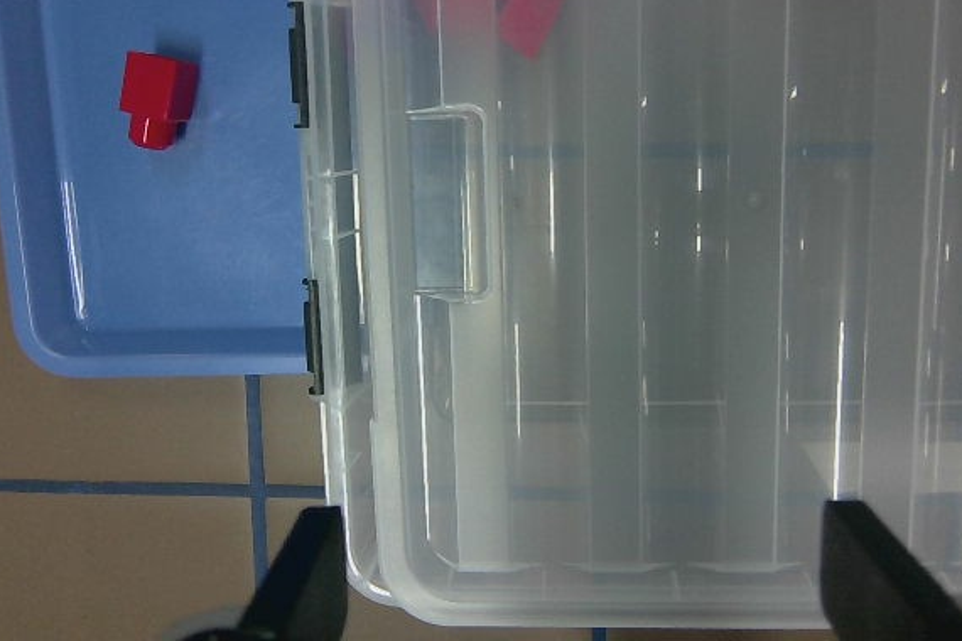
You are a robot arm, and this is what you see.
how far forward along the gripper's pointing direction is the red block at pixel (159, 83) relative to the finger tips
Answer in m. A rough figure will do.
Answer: ~0.32 m
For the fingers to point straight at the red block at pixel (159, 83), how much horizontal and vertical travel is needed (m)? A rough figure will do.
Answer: left by 0.23 m and up by 0.11 m
